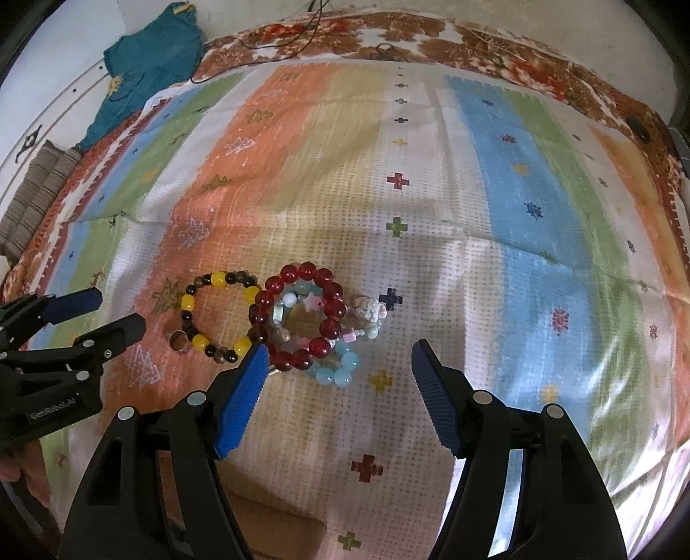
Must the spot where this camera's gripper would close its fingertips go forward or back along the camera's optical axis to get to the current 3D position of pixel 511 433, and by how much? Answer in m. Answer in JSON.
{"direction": "back", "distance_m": 0.073}

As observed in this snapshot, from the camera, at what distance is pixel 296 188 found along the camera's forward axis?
22.8 centimetres

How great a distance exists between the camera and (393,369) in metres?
0.160

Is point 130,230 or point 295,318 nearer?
point 295,318

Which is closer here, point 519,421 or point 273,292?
point 519,421

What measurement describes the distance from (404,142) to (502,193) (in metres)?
0.113

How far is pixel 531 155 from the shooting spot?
24.3 centimetres

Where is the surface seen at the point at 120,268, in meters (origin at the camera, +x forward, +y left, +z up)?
(0.213, 0.243, 0.015)

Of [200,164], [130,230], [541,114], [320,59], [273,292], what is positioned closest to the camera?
[273,292]

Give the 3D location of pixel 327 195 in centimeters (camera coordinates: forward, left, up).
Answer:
(22.1, 1.5, 7.5)

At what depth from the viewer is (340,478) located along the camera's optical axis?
134 mm

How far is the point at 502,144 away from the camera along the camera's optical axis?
249 millimetres

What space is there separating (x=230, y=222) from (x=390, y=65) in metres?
0.421

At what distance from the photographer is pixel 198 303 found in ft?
0.642

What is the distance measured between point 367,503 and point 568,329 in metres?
0.195

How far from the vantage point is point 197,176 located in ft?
0.849

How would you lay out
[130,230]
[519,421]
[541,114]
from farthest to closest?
[541,114], [130,230], [519,421]

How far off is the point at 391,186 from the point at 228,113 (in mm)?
289

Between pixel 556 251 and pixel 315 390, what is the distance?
0.773 ft

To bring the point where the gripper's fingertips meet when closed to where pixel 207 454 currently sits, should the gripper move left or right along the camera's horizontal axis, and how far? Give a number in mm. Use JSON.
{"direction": "left", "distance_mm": 37}

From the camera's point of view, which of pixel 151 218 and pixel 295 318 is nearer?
pixel 295 318

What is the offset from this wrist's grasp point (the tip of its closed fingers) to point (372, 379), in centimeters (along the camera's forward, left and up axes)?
(3.0, -1.7, -2.5)

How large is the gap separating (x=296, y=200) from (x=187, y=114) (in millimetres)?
356

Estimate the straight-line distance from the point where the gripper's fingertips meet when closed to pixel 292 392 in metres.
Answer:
0.060

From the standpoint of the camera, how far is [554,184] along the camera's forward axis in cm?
22.2

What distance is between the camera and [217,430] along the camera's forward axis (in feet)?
0.210

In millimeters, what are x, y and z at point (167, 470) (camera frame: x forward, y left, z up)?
(131, 137, -146)
